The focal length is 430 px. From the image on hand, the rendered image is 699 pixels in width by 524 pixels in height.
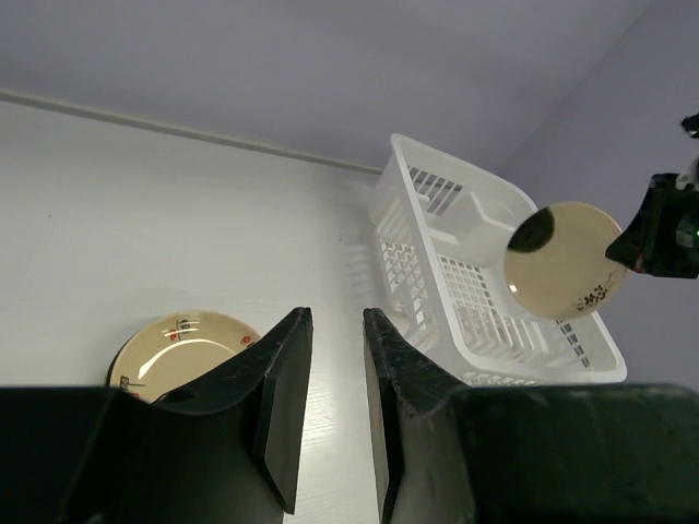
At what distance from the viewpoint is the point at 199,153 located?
654 millimetres

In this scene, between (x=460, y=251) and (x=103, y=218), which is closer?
(x=103, y=218)

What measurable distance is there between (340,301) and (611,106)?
687 mm

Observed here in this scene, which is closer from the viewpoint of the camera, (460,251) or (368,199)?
(460,251)

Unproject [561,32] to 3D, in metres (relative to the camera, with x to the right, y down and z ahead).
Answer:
(0.387, -0.437, 0.782)

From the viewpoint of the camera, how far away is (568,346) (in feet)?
2.10

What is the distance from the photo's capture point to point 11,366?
1.191 feet

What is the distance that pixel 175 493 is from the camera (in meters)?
0.05

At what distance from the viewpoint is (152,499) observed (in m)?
0.04

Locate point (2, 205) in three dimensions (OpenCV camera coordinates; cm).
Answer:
(-37.2, -6.6, 45.0)

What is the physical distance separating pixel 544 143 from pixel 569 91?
115mm

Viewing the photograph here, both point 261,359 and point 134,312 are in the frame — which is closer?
point 261,359

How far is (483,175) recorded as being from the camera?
739 millimetres

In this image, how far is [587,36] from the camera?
0.81 m

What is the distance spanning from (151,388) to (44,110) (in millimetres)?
432

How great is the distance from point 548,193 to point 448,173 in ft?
1.17

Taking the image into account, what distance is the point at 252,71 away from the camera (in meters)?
0.66

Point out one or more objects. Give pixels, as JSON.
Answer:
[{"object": "rack", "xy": [438, 235]}]
